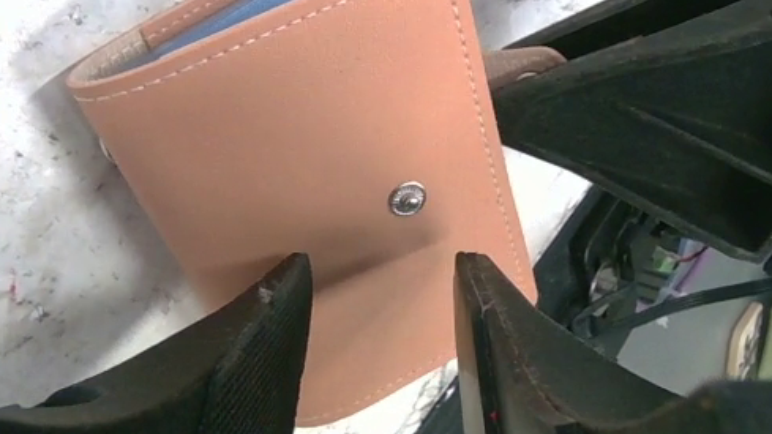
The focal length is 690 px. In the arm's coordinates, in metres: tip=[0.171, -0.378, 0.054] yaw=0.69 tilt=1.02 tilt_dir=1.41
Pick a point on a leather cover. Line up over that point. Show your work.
Leather cover: at (267, 133)
Where the gripper would land: (356, 259)
Gap right in the image ~ -0.019 m
Gap up in the image ~ 0.032 m
Image right, in the arm's axes = (cos(yaw), sin(yaw)) = (cos(0.69), sin(0.69)) = (0.771, 0.637)
Image up, in the arm's axes = (-sin(yaw), cos(yaw)) = (-0.637, 0.771)
Move = gap right * image right + gap up * image up = -0.019 * (0.771, 0.637) + 0.032 * (-0.637, 0.771) = (-0.035, 0.013) m
Goal = tip + move = (0.171, -0.378) + (-0.035, 0.013) = (0.136, -0.365) m
Length of the move = sqrt((-0.035)**2 + 0.013**2) = 0.037 m
Lined up before moving (within 0.02 m)? 0.037 >= 0.02, so no
